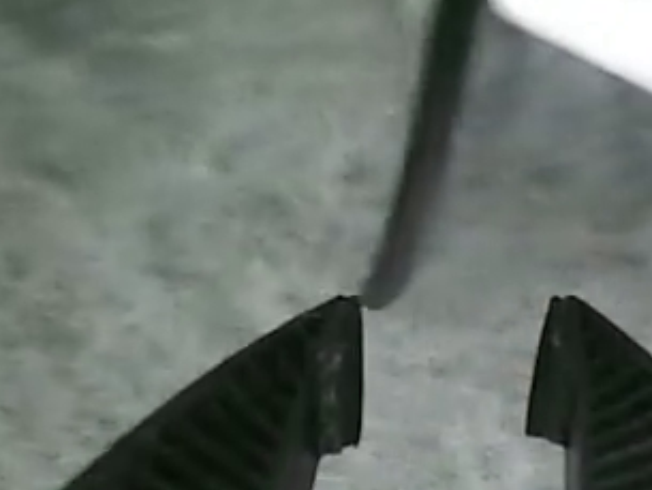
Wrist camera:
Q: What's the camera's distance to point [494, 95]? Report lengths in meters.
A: 0.129 m
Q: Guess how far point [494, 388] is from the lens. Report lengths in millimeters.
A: 159 mm
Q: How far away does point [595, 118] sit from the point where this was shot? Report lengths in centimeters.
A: 13.1 cm
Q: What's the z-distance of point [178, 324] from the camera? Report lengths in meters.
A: 0.154 m
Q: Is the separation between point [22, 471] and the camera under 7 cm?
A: no
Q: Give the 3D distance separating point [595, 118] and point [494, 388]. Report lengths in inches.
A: 2.0 in
